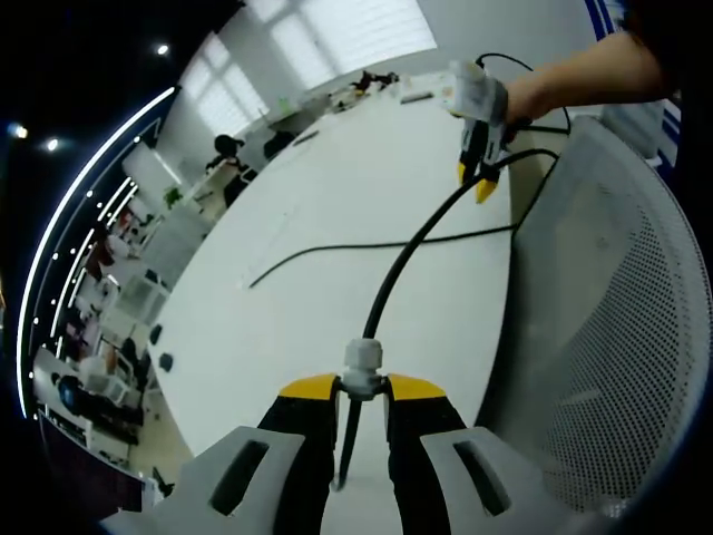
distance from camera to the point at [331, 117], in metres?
1.267 metres
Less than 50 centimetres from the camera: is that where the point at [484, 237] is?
yes
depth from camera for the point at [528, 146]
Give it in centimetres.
146.1 centimetres
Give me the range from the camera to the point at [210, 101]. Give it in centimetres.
229.3 centimetres
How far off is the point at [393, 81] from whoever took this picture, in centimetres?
121.5 centimetres
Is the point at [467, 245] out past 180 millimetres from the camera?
yes
